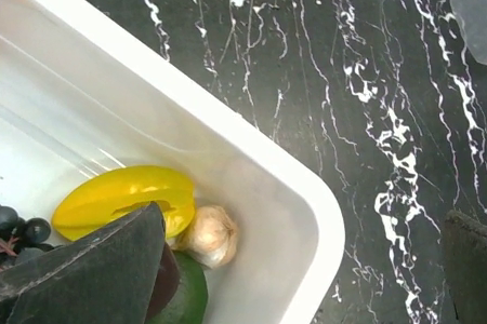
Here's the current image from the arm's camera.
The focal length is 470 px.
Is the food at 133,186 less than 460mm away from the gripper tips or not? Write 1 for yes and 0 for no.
1
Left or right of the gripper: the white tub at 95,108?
Left.
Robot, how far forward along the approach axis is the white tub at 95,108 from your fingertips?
16.2cm.
